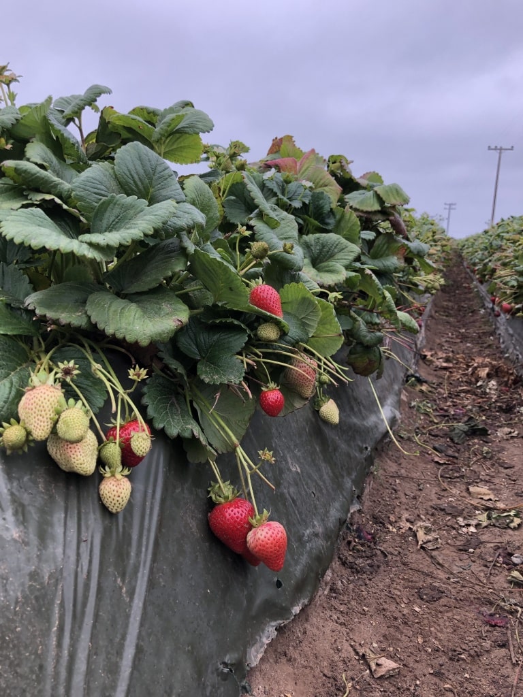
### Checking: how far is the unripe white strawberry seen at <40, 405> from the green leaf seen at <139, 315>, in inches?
Approximately 3.4 inches

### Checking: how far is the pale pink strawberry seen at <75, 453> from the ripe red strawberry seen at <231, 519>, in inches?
Approximately 5.0 inches

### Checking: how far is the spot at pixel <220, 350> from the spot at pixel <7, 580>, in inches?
Approximately 8.0 inches

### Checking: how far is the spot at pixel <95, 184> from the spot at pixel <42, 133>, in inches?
Approximately 3.3 inches

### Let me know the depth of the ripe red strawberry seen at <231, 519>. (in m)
Approximately 0.491 metres

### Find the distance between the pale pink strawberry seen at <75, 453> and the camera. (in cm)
Approximately 41.0 centimetres

